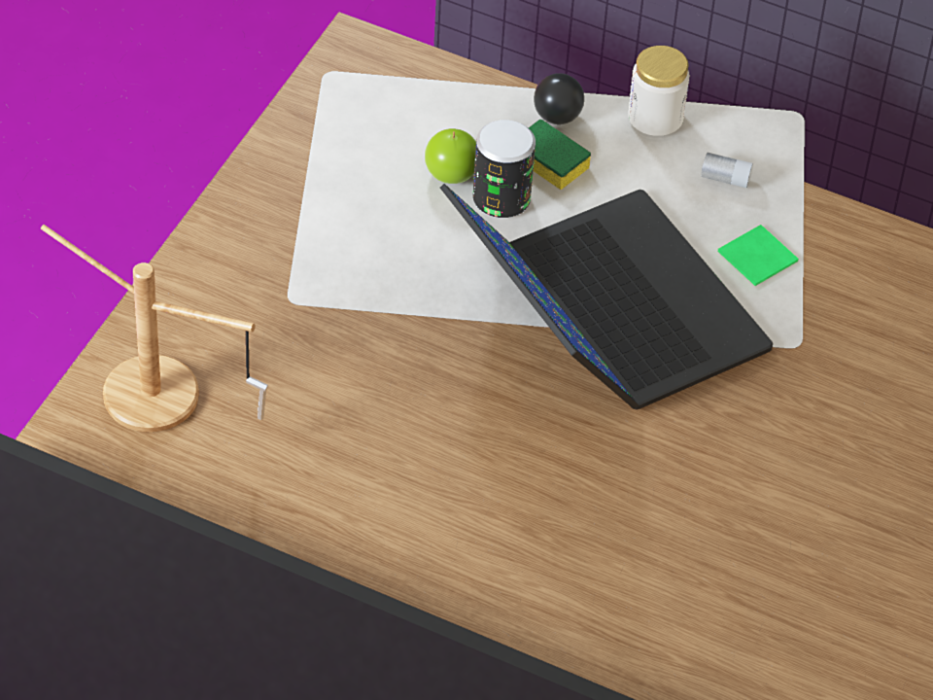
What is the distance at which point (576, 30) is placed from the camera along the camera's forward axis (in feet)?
14.111

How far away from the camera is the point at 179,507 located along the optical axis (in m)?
3.426

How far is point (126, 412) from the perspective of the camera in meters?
3.497

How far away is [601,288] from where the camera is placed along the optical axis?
365.8cm

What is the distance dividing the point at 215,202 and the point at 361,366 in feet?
1.070

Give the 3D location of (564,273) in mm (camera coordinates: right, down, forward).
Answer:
(122, -95, 3671)

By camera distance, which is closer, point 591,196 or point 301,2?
point 591,196

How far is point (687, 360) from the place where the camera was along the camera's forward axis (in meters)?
3.588

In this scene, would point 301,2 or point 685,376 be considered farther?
point 301,2

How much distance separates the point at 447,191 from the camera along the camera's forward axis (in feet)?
11.626

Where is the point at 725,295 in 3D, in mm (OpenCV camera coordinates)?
(321, -68, 3661)

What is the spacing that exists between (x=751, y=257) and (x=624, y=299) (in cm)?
18.5

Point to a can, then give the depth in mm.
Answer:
(503, 168), 3671 mm

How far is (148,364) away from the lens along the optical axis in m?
3.468

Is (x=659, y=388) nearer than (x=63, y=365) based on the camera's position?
Yes

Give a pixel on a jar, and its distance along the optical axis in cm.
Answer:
(659, 90), 378.6 cm

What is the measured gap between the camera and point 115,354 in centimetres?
357.3

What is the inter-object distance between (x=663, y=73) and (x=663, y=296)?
1.031ft

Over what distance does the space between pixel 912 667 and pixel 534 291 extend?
0.622 m
